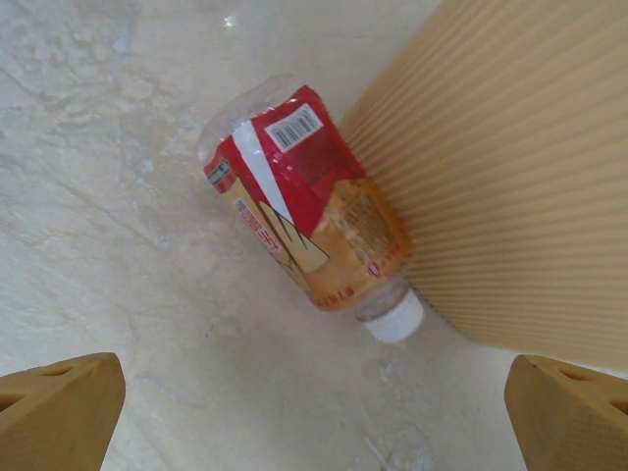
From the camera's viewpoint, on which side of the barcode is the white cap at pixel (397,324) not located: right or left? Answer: Left.
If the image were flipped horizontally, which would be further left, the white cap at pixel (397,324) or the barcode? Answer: The white cap.
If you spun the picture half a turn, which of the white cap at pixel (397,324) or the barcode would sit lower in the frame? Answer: The barcode.
